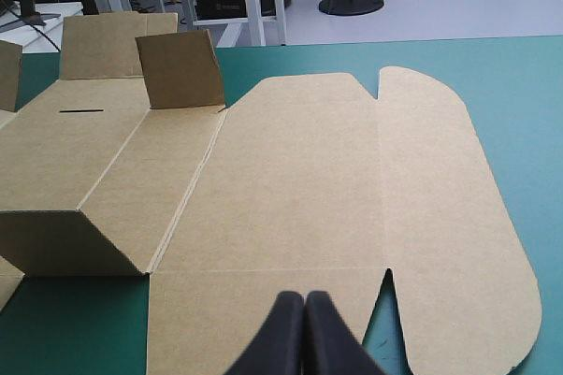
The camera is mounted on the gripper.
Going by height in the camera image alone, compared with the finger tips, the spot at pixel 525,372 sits lower.
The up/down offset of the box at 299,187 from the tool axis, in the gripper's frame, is 3 inches down.
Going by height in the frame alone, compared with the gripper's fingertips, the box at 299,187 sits higher.
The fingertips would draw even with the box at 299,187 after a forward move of 12 inches.
